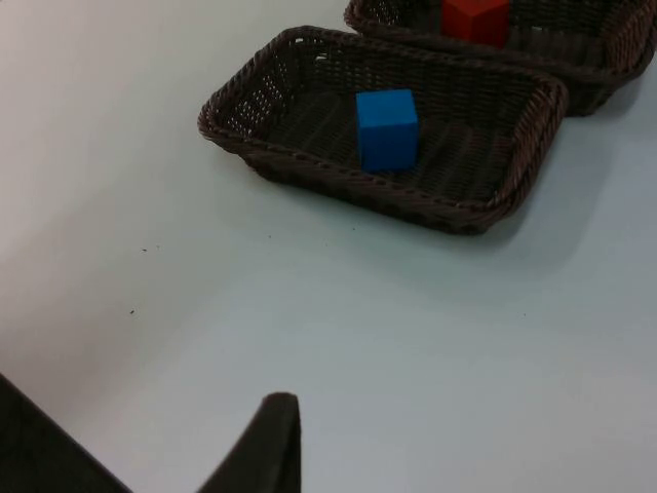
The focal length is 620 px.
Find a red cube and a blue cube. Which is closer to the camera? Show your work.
Red cube: pixel (474, 19), depth ≈ 61.9 cm
Blue cube: pixel (387, 127), depth ≈ 52.7 cm
Depths: 52.7 < 61.9
Answer: blue cube
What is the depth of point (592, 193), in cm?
54.3
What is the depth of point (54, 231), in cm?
56.2
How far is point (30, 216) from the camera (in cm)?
57.9
